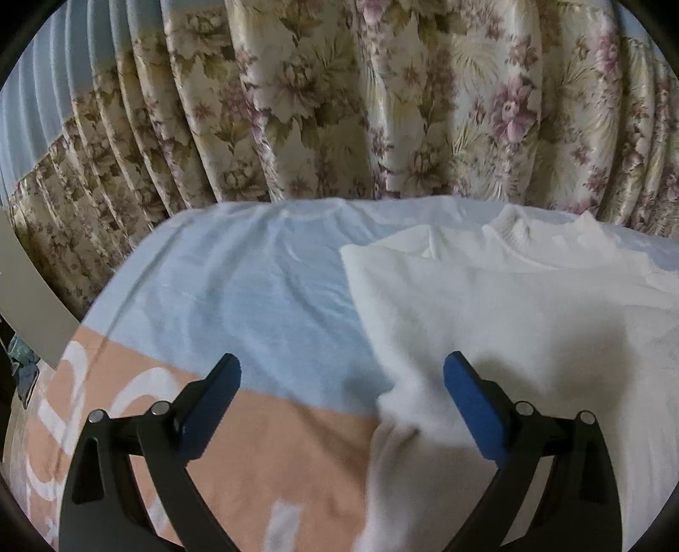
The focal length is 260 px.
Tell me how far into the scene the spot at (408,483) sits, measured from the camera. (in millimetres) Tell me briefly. Somewhere near 96 millimetres.
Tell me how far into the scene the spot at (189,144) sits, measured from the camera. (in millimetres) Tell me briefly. Somewhere near 450 millimetres.
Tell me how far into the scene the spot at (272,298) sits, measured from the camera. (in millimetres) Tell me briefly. Somewhere near 205 millimetres.
